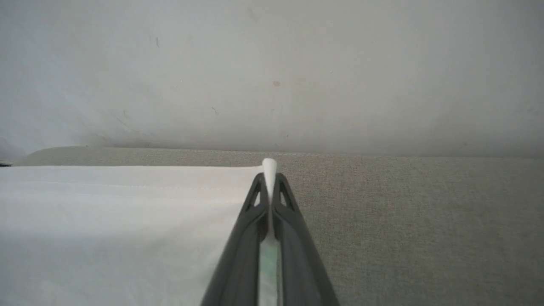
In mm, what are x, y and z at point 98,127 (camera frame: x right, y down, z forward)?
(-413, -56, 497)

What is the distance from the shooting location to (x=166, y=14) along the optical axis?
0.24 m

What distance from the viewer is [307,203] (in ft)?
0.74

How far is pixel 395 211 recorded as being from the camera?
20.1 cm

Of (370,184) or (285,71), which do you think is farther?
(285,71)

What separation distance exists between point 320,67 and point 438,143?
0.709ft

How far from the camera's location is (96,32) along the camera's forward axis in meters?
0.28

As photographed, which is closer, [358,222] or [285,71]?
[358,222]

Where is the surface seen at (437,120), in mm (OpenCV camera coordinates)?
(223, -40, 275)

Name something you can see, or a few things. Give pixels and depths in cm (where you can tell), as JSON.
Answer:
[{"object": "pale wall", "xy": [272, 64], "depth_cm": 26.3}, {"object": "garment", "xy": [128, 204]}]

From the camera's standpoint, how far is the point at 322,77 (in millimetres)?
262

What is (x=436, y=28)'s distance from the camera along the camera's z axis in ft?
0.63

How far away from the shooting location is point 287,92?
0.29m

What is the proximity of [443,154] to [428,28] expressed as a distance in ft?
0.69

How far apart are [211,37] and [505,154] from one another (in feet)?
1.45

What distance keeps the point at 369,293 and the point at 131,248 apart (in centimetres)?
22.4

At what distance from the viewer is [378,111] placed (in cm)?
28.6
